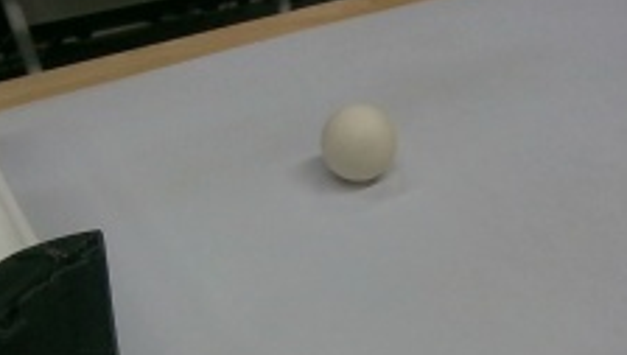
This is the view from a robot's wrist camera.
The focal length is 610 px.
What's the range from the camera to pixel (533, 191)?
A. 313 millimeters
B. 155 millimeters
A.
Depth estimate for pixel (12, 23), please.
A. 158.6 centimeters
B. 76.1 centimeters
A.
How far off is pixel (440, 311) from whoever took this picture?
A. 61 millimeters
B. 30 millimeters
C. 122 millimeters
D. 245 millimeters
D.
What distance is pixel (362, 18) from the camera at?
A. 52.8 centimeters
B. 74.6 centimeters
A.
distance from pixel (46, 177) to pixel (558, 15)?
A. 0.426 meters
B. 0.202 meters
A.
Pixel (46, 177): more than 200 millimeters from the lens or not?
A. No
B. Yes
B.
